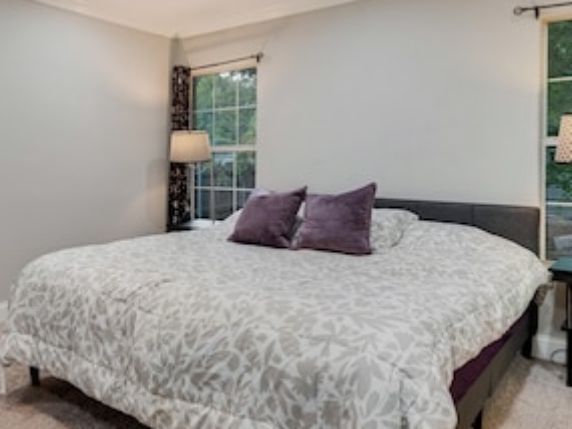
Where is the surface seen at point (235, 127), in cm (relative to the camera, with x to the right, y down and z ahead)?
(-47, -79, 465)

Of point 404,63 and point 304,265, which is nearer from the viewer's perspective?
point 304,265

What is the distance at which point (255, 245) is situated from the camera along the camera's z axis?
3164 mm

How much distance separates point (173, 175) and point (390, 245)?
2.39 m

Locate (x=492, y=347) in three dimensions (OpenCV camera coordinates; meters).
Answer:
(0.83, 0.54, 2.38)

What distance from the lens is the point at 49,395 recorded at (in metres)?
2.52

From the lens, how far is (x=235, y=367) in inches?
69.7

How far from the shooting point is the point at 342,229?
10.0 feet

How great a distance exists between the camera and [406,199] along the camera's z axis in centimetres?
369

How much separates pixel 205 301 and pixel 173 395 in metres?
0.34

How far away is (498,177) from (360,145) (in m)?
0.93

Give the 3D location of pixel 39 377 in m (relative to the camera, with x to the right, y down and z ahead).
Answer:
(-1.26, 0.82, 2.62)

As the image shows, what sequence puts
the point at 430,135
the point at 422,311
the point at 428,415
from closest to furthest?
the point at 428,415, the point at 422,311, the point at 430,135

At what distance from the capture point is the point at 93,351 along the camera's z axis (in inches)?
84.4

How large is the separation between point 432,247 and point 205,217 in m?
2.53

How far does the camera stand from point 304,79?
4122mm

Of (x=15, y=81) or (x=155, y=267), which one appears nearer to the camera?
(x=155, y=267)

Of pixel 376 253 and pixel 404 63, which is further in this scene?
pixel 404 63

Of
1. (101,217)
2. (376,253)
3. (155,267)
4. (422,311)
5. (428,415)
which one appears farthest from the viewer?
(101,217)

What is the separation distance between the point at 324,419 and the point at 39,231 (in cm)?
296

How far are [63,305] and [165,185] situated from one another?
8.84 feet

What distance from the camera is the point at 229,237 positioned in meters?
3.30

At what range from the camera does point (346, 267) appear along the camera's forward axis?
259cm
